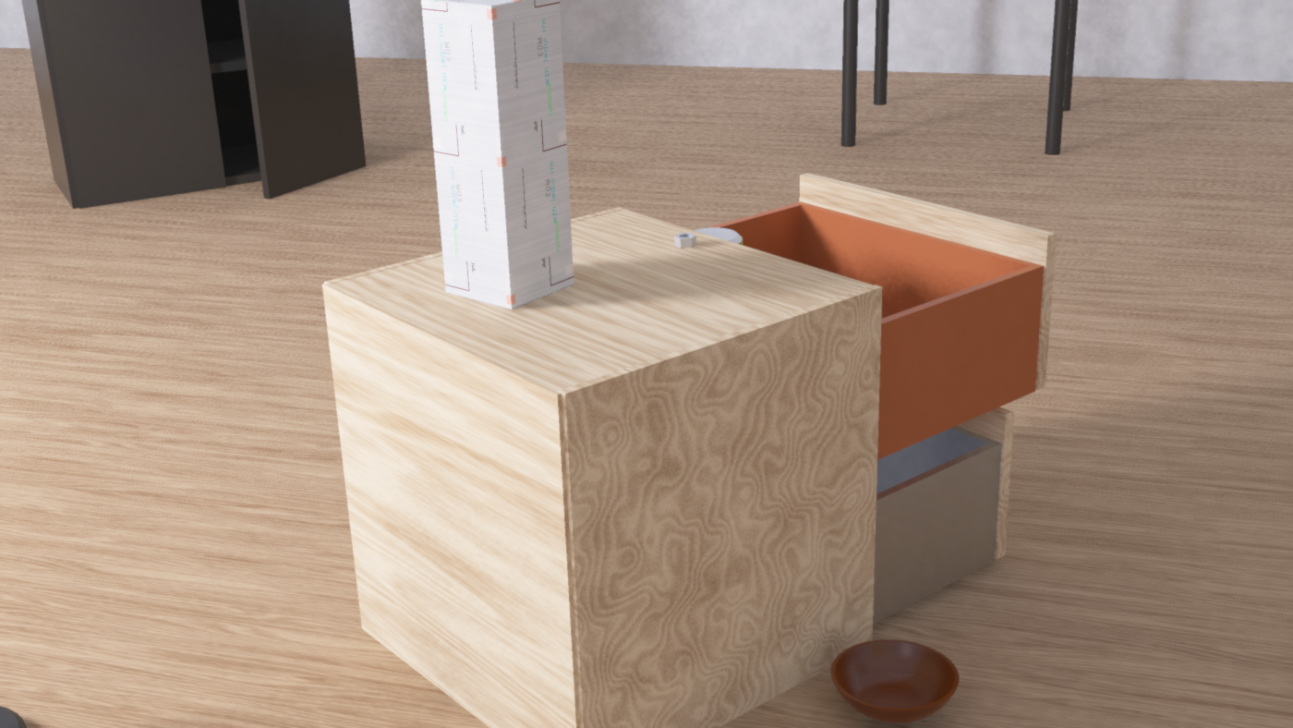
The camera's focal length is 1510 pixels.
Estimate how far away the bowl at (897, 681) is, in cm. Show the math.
Real size ≈ 9.6 cm
Edges: (833, 681), (958, 681)
Size in the image = 958 - 833 = 125 px
Depth = focal length * real size / size in the image = 1510 * 9.6 / 125 = 116.0 cm
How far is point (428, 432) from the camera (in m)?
1.128
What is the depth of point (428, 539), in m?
1.173
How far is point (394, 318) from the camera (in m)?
1.122
